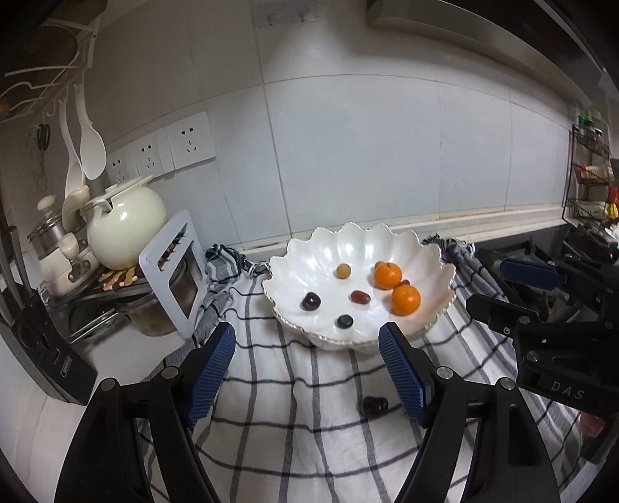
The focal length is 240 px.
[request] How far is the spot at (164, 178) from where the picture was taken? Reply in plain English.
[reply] The camera is separated from the spot at (164, 178) by 38.5 centimetres.
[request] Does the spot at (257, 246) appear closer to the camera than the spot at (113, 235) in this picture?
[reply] No
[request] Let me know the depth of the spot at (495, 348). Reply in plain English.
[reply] The depth of the spot at (495, 348) is 22.9 centimetres.
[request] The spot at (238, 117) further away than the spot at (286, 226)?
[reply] No
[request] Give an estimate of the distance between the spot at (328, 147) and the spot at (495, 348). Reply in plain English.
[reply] The distance of the spot at (328, 147) from the spot at (495, 348) is about 42.1 centimetres.
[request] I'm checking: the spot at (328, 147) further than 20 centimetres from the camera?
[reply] Yes
